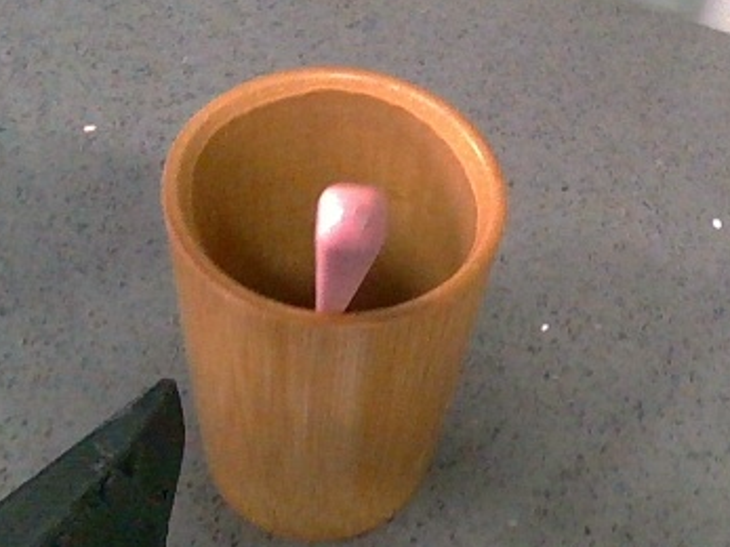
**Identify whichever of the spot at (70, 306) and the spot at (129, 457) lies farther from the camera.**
the spot at (70, 306)

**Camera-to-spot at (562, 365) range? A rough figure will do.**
324 mm

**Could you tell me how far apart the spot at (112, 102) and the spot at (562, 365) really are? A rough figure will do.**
231 mm

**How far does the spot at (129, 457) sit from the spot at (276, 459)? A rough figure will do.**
141 mm

